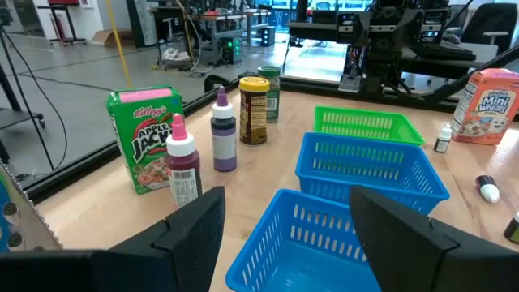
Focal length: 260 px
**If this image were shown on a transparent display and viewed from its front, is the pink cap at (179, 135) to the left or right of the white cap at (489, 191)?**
Left.

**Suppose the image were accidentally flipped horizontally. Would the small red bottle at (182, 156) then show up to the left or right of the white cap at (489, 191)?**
Right.

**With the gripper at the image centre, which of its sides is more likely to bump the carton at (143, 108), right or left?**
Left.

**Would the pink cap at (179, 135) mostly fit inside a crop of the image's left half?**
Yes.

